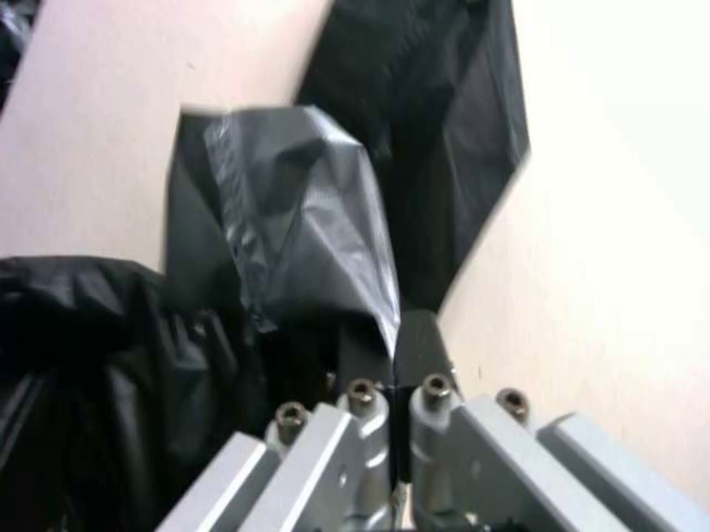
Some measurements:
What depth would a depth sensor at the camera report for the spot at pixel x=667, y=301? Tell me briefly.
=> 373 mm, roughly.
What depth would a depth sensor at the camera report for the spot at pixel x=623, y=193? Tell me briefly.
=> 381 mm, roughly.
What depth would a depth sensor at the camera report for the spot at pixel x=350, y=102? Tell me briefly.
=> 434 mm, roughly.
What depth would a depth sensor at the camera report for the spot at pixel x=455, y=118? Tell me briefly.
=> 382 mm, roughly.
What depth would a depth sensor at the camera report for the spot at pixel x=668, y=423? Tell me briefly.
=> 376 mm, roughly.
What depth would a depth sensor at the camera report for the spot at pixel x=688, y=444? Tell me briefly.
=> 372 mm, roughly.
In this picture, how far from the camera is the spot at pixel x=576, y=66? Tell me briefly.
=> Maybe 389 mm.
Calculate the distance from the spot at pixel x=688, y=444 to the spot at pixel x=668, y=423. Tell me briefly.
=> I'd say 23 mm.
